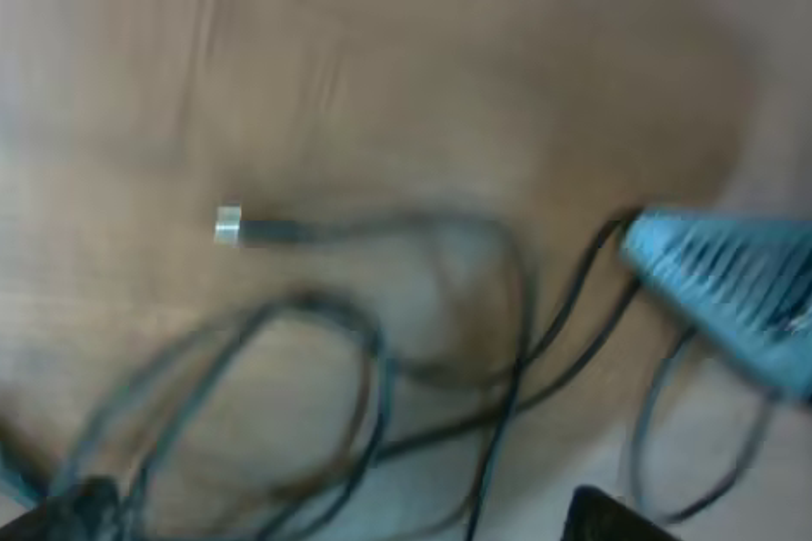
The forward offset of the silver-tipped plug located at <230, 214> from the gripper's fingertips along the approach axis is 84 mm.
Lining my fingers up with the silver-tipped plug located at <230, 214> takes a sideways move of 34 mm left.
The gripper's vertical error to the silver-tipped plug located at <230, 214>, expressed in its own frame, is 27 mm up.
